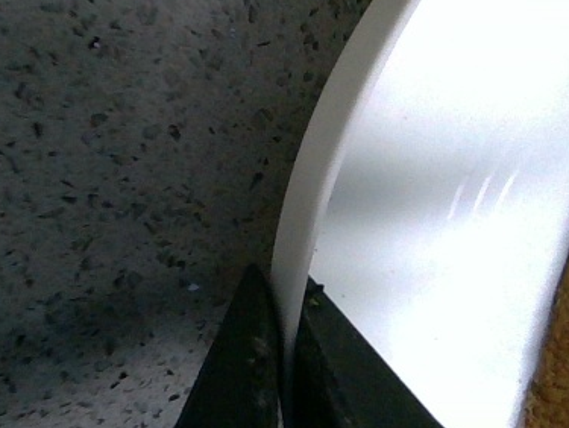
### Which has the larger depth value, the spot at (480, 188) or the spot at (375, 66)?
The spot at (480, 188)

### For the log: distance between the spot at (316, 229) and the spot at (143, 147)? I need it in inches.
1.2 inches

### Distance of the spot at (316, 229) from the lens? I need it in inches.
3.5 inches

